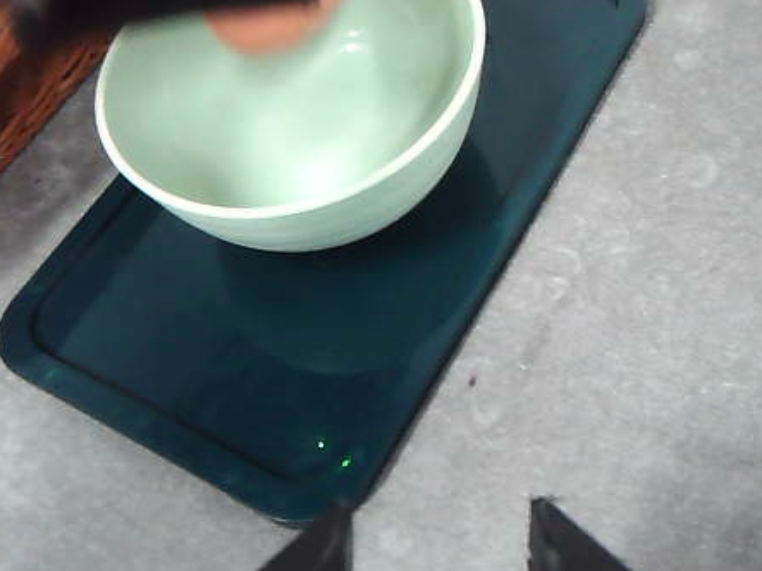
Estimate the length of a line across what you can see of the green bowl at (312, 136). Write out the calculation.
Physical span ≈ 12.2 cm
Opposite edges: (130, 182), (485, 32)
Span in the image = √((485 − 130)² + (182 − 32)²) = 385 px
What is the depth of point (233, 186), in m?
0.298
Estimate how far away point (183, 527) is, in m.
0.257
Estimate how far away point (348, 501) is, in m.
0.246
